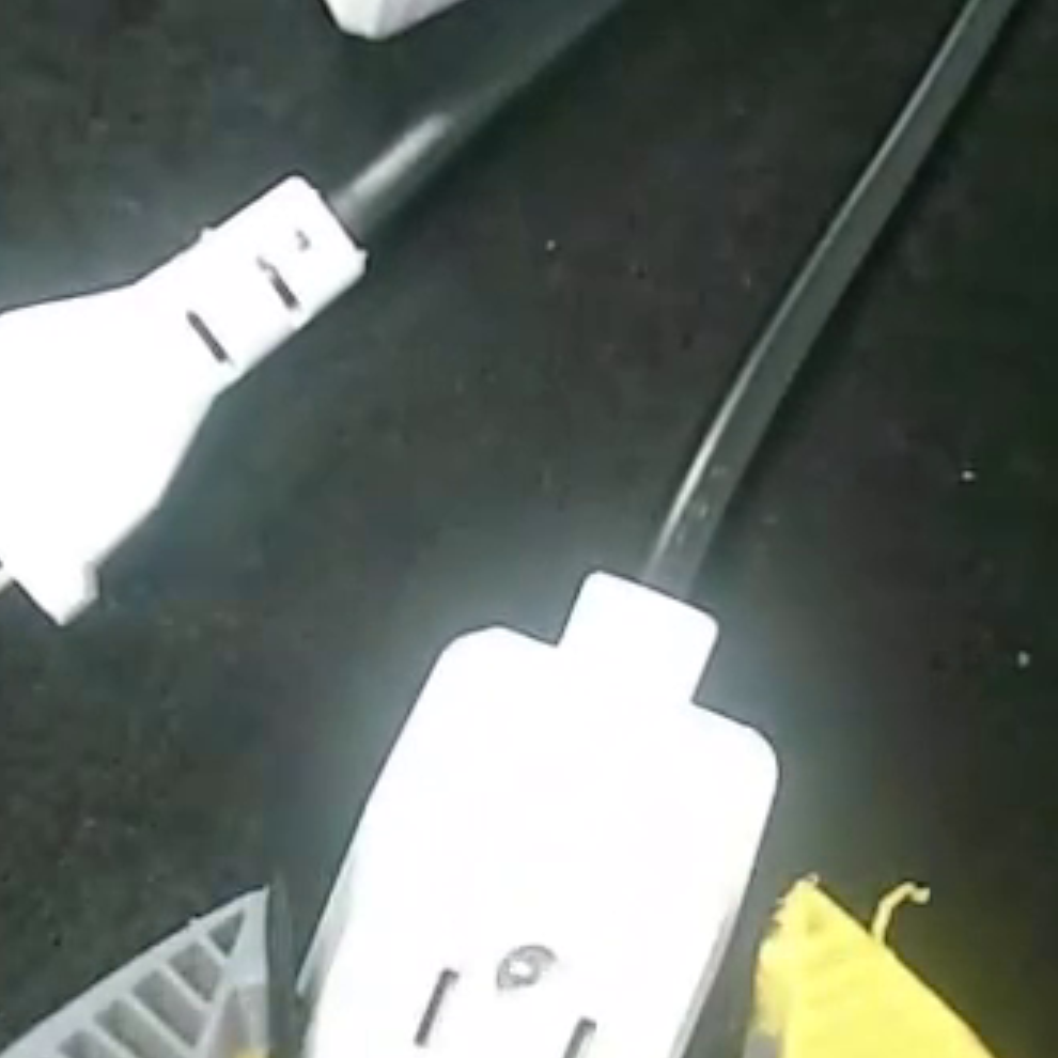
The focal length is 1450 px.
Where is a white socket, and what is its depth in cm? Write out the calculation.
Location: (549, 790)
Edges: (346, 854), (708, 994)
Size in the image = √((708 − 346)² + (994 − 854)²) = 388 px
Physical size ≈ 3.3 cm
Depth = focal length × physical size ÷ size in the image = 1450 × 3.3 ÷ 388 = 12.3 cm
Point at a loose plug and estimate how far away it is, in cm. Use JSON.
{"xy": [88, 383], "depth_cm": 11.8}
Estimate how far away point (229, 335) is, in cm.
12.0
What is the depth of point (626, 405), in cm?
13.4
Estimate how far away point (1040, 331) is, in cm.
13.8
